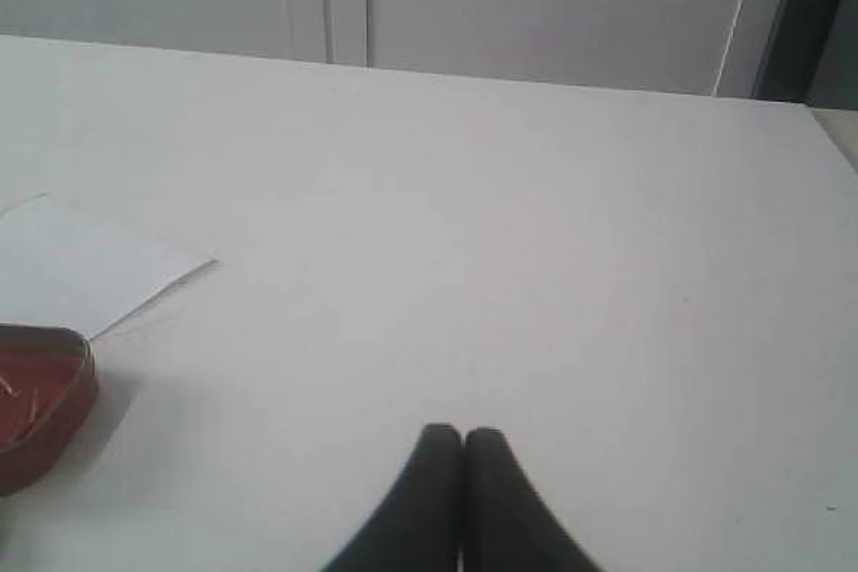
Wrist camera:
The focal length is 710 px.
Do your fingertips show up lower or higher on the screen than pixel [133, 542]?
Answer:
higher
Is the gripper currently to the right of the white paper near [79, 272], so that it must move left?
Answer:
yes
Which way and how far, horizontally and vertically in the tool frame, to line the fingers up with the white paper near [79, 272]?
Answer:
left 0.229 m, then down 0.075 m
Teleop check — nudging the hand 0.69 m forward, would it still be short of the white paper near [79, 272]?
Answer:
no
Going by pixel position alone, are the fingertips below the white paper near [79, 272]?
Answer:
yes
